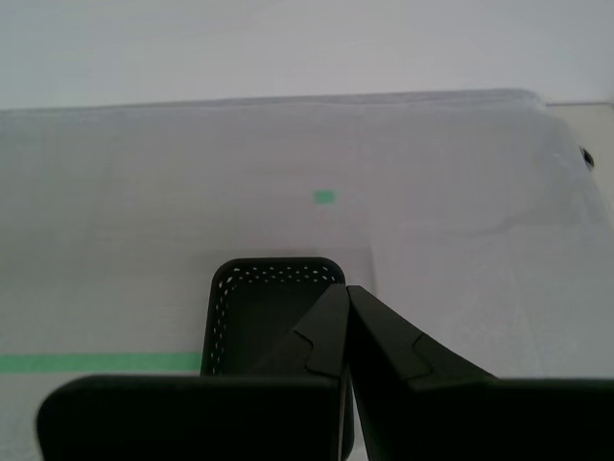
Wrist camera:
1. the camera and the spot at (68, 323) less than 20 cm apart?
No.
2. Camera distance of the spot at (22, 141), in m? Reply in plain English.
The depth of the spot at (22, 141) is 0.548 m.
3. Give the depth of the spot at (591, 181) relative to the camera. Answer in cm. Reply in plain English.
From the viewpoint of this photo, the spot at (591, 181) is 50.1 cm away.
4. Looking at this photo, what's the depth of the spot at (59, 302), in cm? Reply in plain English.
Measured from the camera, the spot at (59, 302) is 42.9 cm away.
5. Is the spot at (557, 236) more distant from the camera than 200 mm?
Yes.
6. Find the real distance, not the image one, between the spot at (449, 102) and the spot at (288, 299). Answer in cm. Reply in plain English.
Measured point to point, the spot at (449, 102) and the spot at (288, 299) are 39.1 cm apart.
